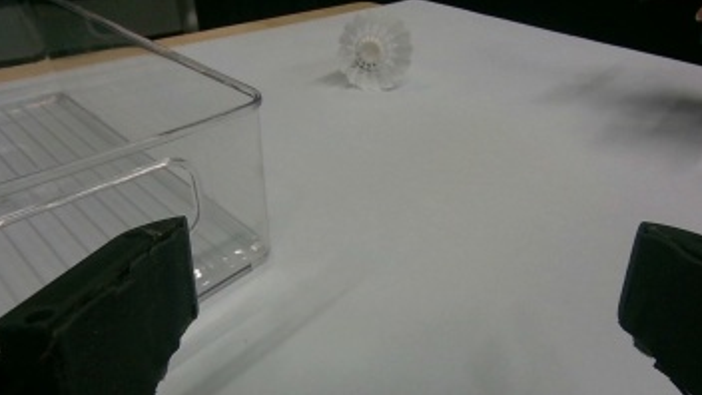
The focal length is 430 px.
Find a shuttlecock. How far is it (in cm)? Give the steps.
Position in the image: (373, 48)
Edges: (369, 87), (379, 16)
Span in the image = sqrt((379 - 369)^2 + (87 - 16)^2) = 72 px
True span ≈ 5.9 cm
Depth = focal length * true span / span in the image = 430 * 5.9 / 72 = 35.2 cm
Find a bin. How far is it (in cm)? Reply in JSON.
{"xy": [72, 168], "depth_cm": 11.8}
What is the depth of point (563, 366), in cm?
16.9
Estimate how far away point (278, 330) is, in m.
0.173
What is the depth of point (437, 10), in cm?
60.9
